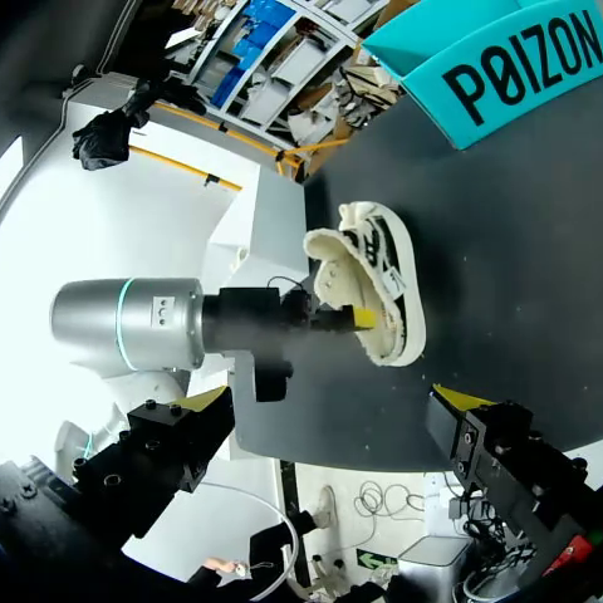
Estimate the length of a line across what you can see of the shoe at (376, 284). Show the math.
True size ~ 12.8 cm
Edges: (319, 297), (416, 275)
Size in the image = sqrt((416 - 319)**2 + (297 - 275)**2) = 99 px
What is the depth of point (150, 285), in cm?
21.3
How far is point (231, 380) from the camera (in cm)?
115.7
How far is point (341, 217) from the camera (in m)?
0.52
